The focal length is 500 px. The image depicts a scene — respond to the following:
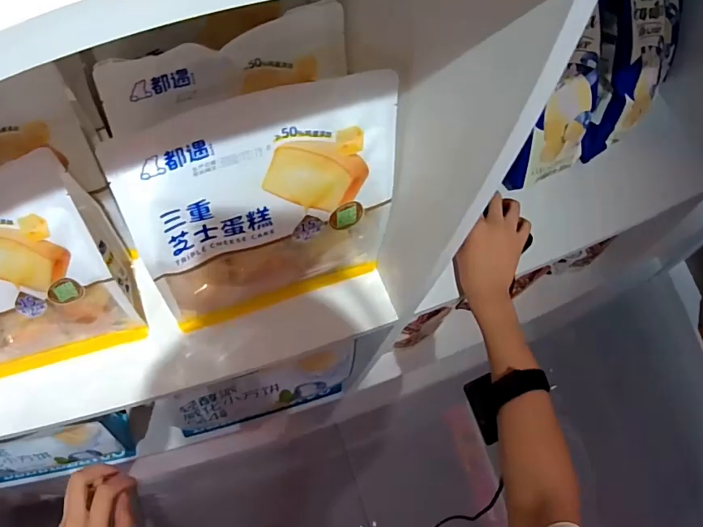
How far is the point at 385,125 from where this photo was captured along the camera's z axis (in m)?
0.376

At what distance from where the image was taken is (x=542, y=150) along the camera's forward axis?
22.13 inches

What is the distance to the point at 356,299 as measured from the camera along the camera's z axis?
20.55 inches

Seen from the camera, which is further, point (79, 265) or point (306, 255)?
point (306, 255)

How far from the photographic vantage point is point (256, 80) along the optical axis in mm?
399

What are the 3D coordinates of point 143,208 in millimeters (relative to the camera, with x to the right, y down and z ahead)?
(-146, -40, 333)

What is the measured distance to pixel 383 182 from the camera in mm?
421

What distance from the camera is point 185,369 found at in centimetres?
46.8

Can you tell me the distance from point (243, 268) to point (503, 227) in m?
0.287

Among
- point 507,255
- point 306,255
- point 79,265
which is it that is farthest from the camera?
point 507,255

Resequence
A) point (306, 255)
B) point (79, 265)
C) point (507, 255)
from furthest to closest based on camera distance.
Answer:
1. point (507, 255)
2. point (306, 255)
3. point (79, 265)

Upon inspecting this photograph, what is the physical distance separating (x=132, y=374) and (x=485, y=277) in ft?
1.224

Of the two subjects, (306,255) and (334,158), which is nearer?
(334,158)

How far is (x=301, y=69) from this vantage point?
407 mm

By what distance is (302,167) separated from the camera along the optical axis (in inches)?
14.70

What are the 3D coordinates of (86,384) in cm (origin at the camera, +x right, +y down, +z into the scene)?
(-26.0, 12.3, 43.9)

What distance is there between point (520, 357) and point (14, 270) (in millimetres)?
453

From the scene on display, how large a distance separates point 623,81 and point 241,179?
527mm

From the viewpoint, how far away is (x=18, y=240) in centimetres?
31.3

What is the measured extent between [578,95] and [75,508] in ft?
2.209

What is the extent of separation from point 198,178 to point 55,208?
0.107 meters

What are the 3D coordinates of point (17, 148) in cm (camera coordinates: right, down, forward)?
(-28.0, -10.3, 35.0)
